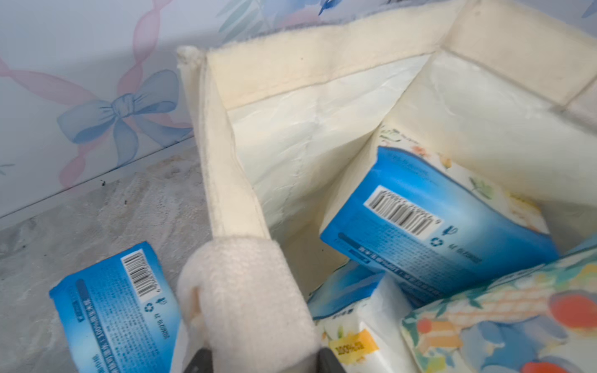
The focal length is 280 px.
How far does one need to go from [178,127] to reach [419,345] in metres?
0.38

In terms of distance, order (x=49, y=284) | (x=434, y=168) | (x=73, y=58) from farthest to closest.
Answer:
(x=49, y=284), (x=73, y=58), (x=434, y=168)

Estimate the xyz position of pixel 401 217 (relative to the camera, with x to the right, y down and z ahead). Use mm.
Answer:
(69, 20, 203)

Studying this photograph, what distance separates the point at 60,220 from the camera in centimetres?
29.8

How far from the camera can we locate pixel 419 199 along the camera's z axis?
195 millimetres

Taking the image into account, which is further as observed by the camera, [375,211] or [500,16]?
[375,211]

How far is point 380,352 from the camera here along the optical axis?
0.18 m

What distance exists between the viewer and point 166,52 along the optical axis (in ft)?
1.01

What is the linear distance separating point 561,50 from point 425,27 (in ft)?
0.23

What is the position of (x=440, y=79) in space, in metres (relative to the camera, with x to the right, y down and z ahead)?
(0.084, -0.060, 0.184)

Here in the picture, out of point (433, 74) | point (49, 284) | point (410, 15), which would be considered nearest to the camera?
point (410, 15)

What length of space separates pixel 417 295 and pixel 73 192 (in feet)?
1.28

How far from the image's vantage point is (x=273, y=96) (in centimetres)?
13.5

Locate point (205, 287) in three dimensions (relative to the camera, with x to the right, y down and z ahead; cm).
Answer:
(-2.8, 2.8, 8.0)

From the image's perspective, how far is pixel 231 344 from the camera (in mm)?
76

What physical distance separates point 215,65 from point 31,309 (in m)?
0.32

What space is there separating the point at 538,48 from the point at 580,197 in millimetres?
98

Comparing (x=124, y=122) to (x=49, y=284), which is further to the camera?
(x=124, y=122)

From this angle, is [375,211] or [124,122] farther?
[124,122]

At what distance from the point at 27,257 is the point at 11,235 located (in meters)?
0.03

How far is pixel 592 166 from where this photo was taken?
0.19 meters

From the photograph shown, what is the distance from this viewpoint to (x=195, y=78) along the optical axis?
0.11m

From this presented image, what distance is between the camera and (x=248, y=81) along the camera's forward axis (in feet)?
0.40
